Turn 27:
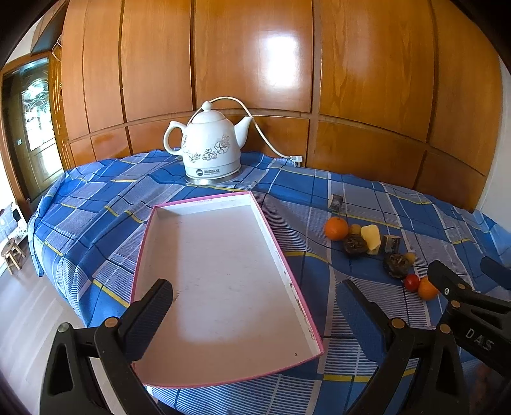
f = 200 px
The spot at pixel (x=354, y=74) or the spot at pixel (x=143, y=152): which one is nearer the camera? spot at pixel (x=354, y=74)
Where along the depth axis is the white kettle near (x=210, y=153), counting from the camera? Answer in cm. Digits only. 41.4
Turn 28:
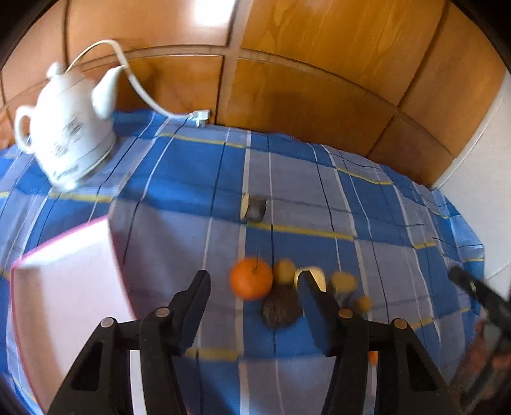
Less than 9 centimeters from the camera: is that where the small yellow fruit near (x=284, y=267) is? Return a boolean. False
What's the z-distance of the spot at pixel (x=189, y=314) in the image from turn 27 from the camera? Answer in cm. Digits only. 20.0
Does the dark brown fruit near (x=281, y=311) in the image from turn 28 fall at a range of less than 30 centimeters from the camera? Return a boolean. True
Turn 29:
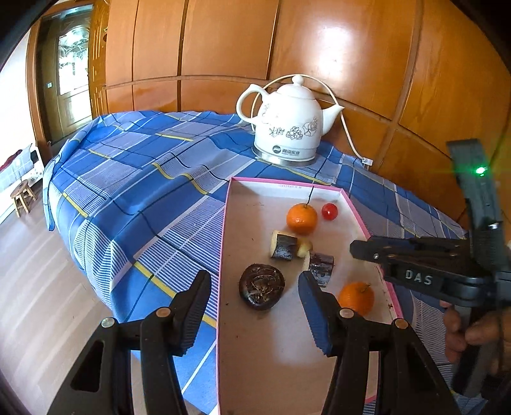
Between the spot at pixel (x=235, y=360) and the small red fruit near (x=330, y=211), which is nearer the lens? spot at pixel (x=235, y=360)
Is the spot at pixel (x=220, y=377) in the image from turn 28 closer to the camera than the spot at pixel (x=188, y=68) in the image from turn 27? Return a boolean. True
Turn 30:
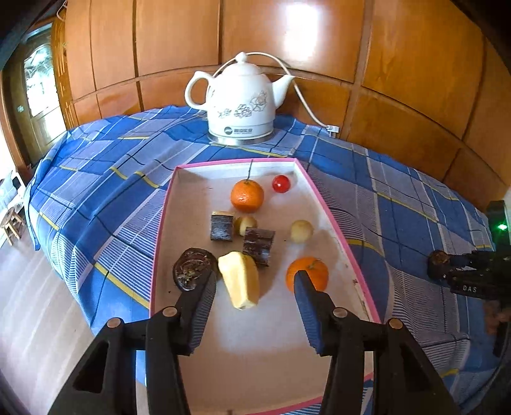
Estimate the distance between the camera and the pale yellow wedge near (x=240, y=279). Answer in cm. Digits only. 14.7
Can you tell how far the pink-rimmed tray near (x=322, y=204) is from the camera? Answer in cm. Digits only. 22.5
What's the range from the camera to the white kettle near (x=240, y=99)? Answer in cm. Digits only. 31.3
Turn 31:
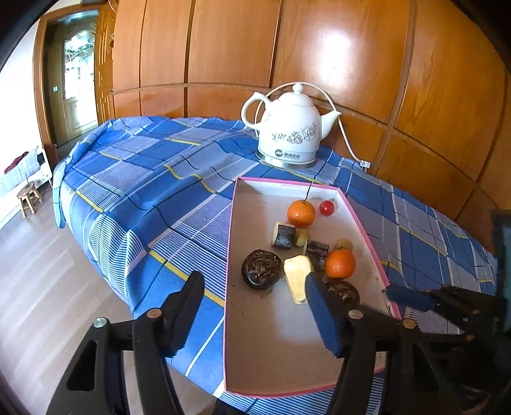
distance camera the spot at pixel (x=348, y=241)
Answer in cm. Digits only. 24.0
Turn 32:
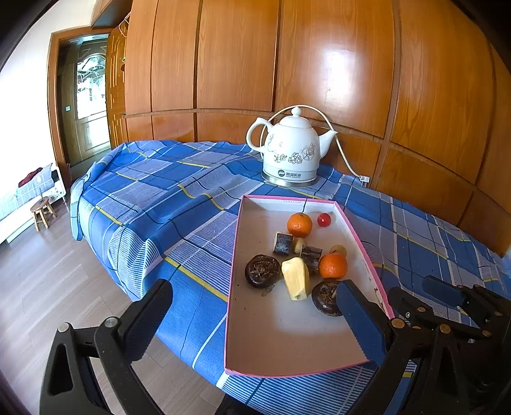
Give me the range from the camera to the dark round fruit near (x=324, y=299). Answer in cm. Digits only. 19.7
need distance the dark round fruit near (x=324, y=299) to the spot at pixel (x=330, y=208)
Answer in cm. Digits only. 21.8
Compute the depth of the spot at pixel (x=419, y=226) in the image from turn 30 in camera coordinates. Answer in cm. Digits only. 26.1
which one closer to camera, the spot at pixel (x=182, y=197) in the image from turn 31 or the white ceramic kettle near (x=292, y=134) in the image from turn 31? spot at pixel (x=182, y=197) in the image from turn 31
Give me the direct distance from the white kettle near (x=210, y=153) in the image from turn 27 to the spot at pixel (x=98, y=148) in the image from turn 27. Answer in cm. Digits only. 87.0
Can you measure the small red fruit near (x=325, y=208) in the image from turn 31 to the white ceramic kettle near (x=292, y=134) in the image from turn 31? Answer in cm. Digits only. 18.5
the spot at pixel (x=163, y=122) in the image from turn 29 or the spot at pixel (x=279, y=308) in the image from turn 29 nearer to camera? spot at pixel (x=279, y=308) in the image from turn 29
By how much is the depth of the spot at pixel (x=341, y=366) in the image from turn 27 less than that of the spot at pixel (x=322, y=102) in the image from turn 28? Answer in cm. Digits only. 17.9
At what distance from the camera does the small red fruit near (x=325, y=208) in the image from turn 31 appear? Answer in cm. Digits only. 29.9
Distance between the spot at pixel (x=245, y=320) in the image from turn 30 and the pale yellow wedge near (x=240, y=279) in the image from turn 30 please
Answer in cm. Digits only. 4.4
